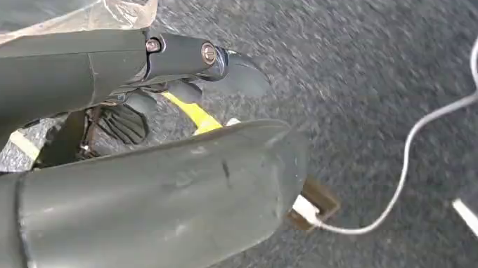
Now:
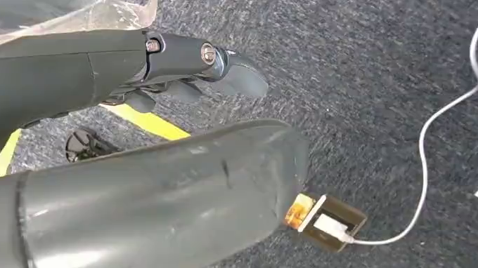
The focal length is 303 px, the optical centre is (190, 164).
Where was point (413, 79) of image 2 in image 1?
[415, 75]
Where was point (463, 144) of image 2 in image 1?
[452, 151]
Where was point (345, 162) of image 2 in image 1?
[329, 148]
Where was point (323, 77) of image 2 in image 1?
[321, 60]
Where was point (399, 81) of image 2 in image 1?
[400, 74]
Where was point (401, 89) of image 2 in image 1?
[400, 84]
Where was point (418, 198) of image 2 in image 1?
[392, 196]
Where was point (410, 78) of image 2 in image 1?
[412, 73]
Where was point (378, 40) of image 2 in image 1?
[387, 27]
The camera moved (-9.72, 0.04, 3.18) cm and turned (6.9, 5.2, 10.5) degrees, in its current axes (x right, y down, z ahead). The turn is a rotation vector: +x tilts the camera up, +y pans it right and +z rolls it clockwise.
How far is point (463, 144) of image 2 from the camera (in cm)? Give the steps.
In image 1: (452, 151)
Lens distortion: too large to triangulate
Depth ≈ 59.4 cm
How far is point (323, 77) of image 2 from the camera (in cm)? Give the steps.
In image 1: (321, 60)
Lens distortion: small
Without the rotation = (321, 60) rotated by (-6.9, -5.2, -10.5) degrees = (269, 84)
Shift in x = 269 − 323 = -54 px
Pixels from centre = 269 − 190 = 79 px
Depth = (focal length × move right − pixels from centre × move ahead) ÷ shift = (303 × (-9.72) − 79 × 3.18) ÷ (-54) = (-2945.16 − 251.22) ÷ (-54) = -3196.38 ÷ (-54) = 59.2 cm
